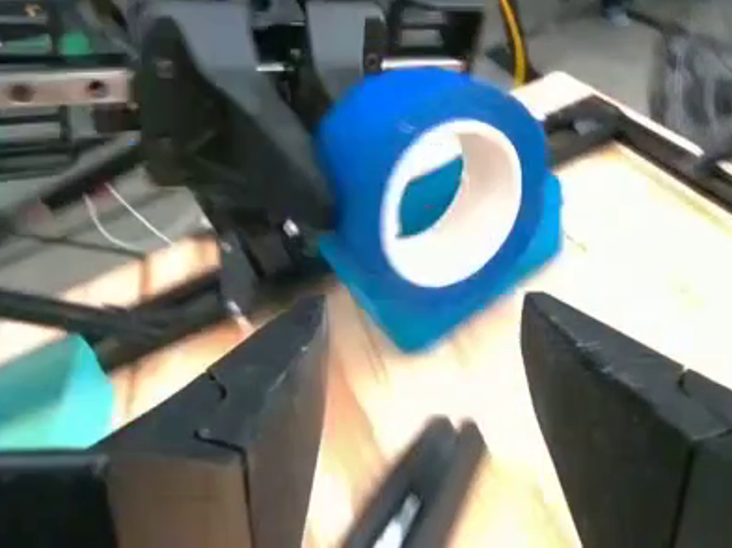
gap between jaw tips and the roll located at 412,112 (millimetres)? No need to be exact. Use a full sentence.
The roll located at 412,112 is located 48 millimetres from the end effector's fingertips.

